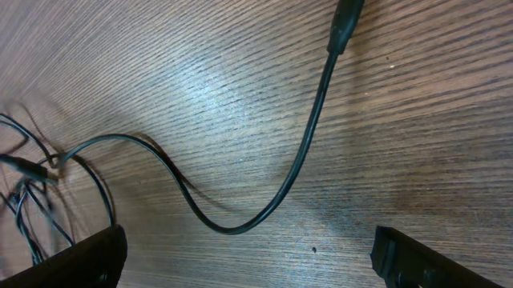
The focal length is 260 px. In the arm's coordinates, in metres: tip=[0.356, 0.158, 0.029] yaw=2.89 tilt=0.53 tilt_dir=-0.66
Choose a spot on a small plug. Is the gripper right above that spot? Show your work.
Small plug: at (335, 48)
Where the gripper would land: (292, 197)
Offset right in the image ≈ 0.017 m
Offset up in the image ≈ 0.069 m
Image right, in the arm's axes = (cos(yaw), sin(yaw)) = (cos(2.89), sin(2.89)) = (-0.969, 0.249)
Image up, in the arm's axes = (-sin(yaw), cos(yaw)) = (-0.249, -0.969)
Move = offset right * image right + offset up * image up = 0.017 * (-0.969, 0.249) + 0.069 * (-0.249, -0.969) = (-0.034, -0.063) m
Goal = tip + move = (0.356, 0.158) + (-0.034, -0.063) = (0.322, 0.095) m
Distance to move = sqrt((-0.034)^2 + (-0.063)^2) = 0.072 m
Lined up (within 0.02 m)? 0.072 >= 0.02, so no
